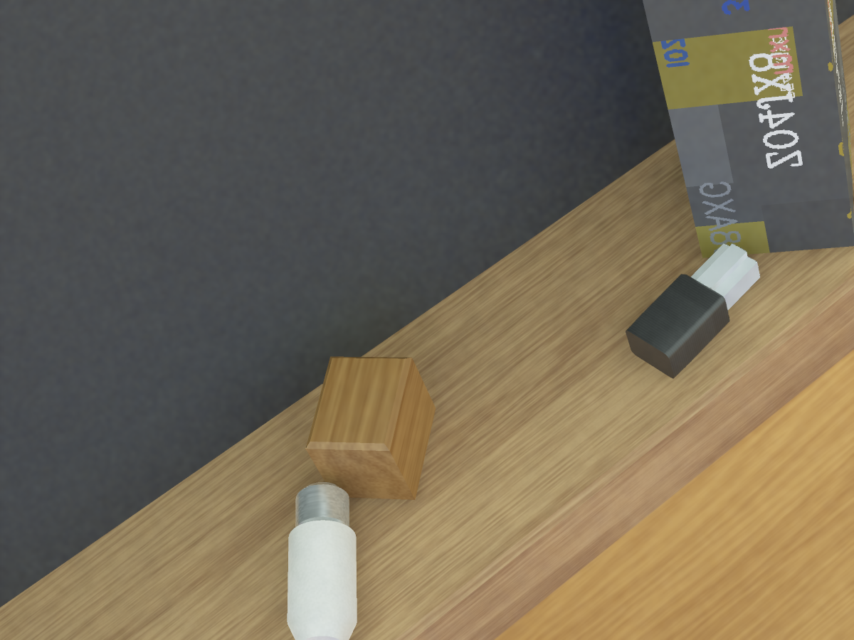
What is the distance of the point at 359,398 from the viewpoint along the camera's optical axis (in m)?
0.461

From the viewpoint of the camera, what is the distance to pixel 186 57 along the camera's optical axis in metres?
0.408

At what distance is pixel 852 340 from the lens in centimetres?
49.2

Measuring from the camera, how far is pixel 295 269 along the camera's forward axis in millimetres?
469

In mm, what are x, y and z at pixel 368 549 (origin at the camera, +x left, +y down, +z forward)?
(15, 60, 465)

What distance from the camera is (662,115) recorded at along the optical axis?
20.16 inches

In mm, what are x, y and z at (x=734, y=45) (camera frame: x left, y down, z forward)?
(-73, -66, 425)

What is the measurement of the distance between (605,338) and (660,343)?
2.3 cm

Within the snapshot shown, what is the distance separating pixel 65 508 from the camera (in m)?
0.476

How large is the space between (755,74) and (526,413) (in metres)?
0.110

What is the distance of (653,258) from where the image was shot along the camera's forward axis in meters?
0.497

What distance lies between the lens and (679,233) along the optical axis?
19.69 inches

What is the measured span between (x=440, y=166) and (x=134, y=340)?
0.093 meters

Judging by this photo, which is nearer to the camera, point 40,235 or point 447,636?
point 40,235

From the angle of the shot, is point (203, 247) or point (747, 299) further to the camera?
point (747, 299)

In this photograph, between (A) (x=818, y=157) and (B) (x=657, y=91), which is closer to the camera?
(A) (x=818, y=157)

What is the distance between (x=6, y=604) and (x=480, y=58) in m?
0.195
